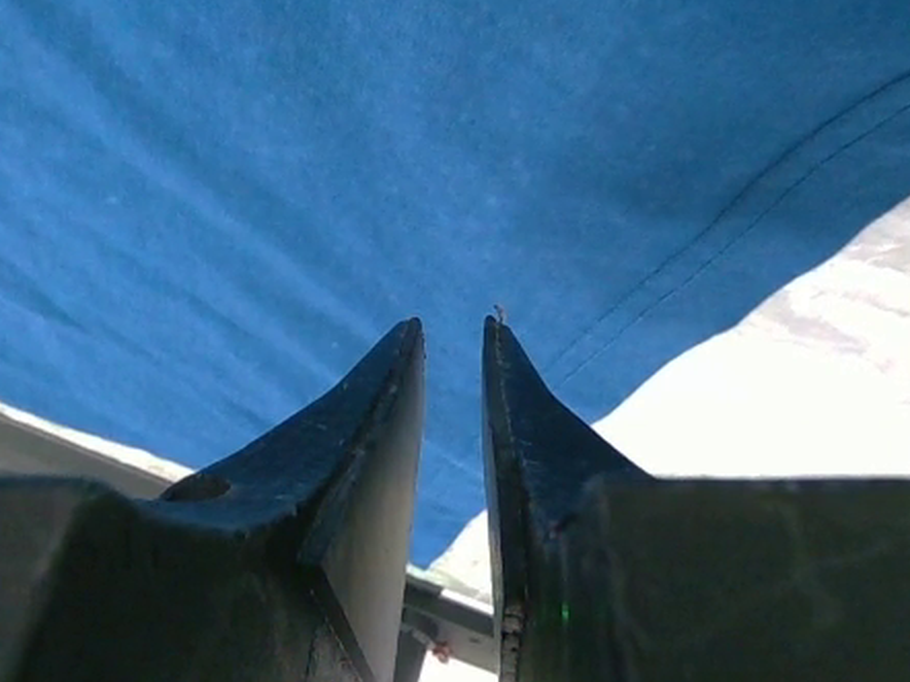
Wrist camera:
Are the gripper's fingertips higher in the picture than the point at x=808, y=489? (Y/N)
Y.

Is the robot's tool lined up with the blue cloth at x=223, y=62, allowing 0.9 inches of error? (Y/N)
N

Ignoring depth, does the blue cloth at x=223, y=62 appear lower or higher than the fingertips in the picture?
The blue cloth at x=223, y=62 is higher in the picture.

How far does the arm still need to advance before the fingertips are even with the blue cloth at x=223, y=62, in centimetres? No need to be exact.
Close to 6 centimetres.

